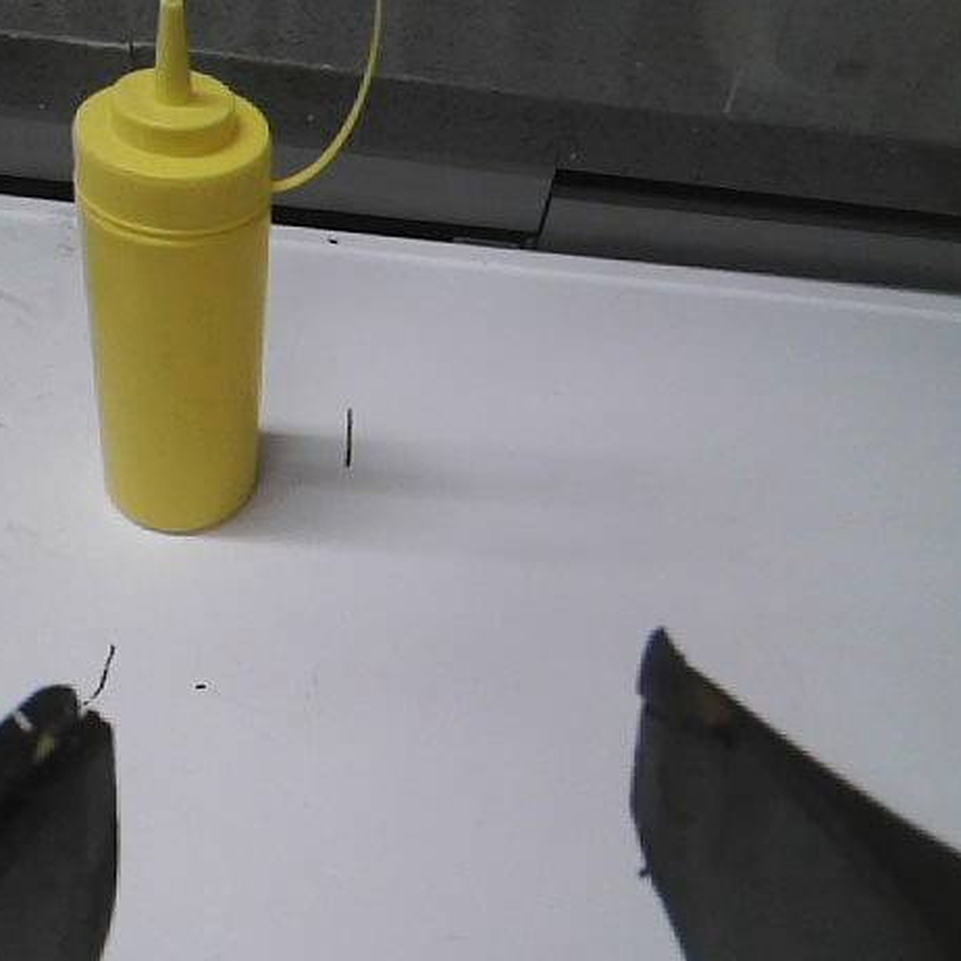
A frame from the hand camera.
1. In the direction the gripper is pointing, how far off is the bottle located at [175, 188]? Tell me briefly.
8.5 inches along the approach axis.
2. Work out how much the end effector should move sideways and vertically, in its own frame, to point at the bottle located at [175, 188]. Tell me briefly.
Move 2.2 inches left and 1.7 inches up.
